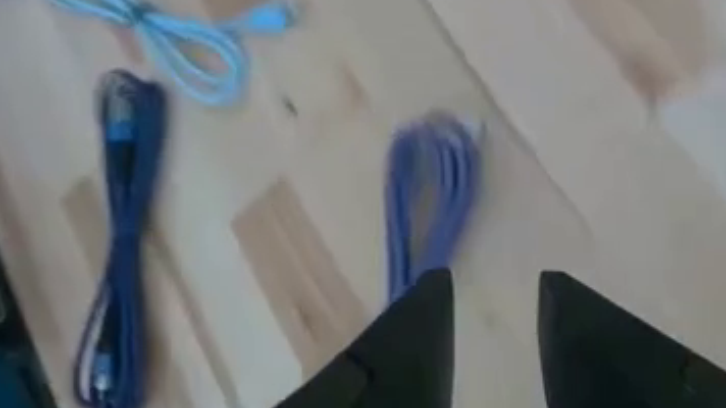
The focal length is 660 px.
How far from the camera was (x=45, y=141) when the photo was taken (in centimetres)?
37.8

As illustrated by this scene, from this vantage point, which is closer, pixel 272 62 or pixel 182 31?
pixel 272 62

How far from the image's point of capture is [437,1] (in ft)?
0.88

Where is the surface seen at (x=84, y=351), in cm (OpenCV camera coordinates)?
(-13.8, 7.4, 35.2)

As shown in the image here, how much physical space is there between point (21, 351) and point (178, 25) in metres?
0.20

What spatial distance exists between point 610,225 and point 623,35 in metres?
0.07

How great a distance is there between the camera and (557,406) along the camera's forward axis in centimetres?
9.2

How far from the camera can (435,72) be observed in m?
0.27

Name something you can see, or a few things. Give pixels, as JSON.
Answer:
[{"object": "purple cable", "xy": [433, 211]}]

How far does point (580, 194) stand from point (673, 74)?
54 mm

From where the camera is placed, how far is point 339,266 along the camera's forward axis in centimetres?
28.7

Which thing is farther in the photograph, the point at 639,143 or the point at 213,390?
the point at 213,390

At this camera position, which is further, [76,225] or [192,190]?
[76,225]

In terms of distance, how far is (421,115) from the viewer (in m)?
0.27

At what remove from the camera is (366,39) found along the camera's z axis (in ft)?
0.93

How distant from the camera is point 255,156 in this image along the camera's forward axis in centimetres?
31.0

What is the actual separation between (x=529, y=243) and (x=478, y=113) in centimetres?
5.5

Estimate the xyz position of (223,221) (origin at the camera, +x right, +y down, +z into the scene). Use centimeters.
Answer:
(-6.4, 0.8, 31.8)
